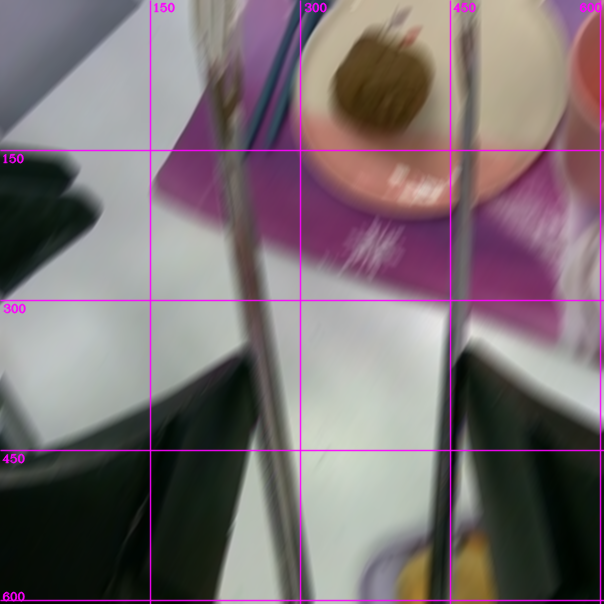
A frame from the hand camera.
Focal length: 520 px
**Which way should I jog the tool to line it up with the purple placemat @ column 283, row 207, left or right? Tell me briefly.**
The purple placemat @ column 283, row 207? left.

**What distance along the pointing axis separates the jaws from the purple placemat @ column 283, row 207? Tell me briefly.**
Approximately 23.1 cm.

